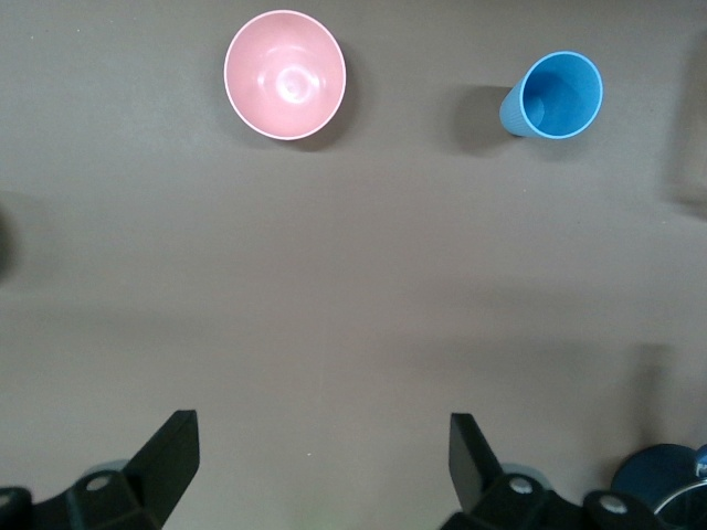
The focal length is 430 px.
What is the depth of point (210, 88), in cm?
52.3
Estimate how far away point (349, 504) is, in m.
0.633
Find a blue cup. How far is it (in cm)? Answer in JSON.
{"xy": [554, 104], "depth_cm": 50.0}
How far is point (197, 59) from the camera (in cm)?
51.7
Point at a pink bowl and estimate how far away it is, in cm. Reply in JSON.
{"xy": [283, 69], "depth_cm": 50.6}
